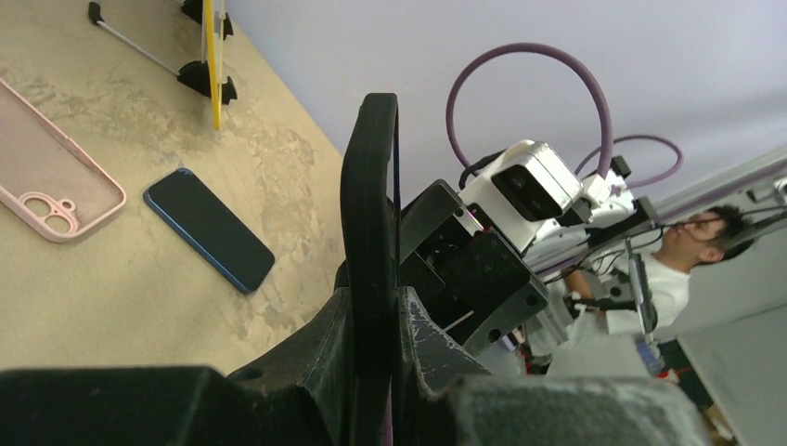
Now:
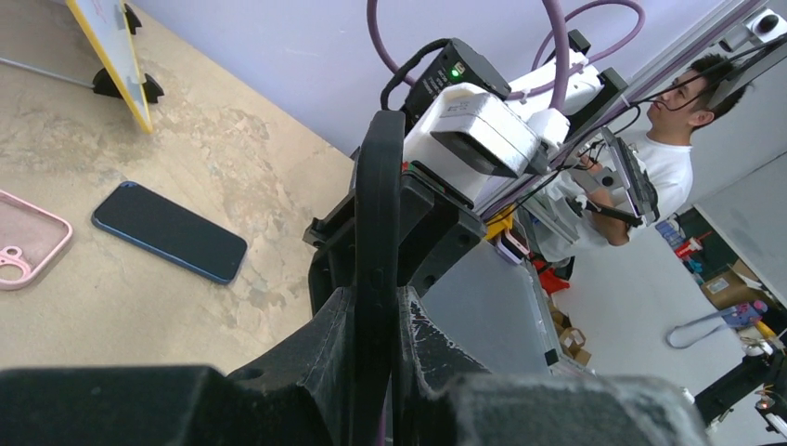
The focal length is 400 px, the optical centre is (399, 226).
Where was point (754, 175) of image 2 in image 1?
[738, 322]
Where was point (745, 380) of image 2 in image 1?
out of view
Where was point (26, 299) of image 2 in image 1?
[64, 255]
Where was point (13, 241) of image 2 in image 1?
[71, 195]
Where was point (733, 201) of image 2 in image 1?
[716, 343]
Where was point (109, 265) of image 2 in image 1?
[146, 243]
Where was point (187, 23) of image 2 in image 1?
[270, 43]
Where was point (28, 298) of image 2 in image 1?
[66, 255]
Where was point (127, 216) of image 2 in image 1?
[176, 200]
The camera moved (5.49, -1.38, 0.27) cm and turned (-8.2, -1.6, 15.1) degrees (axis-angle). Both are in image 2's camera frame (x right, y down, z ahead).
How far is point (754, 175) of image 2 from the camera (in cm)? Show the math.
Match in image 1: (738, 322)
Lens distortion: small
Corrected for the turn = (738, 322) rotated by (8.2, 1.6, -15.1) degrees = (761, 172)
Shift in x = 761 − 754 = 7 px, too small to triangulate
Depth by eye ≈ 270.0 cm
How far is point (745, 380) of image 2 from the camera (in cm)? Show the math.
Match in image 1: out of view, so can't triangulate
Depth by eye ≈ 80.5 cm
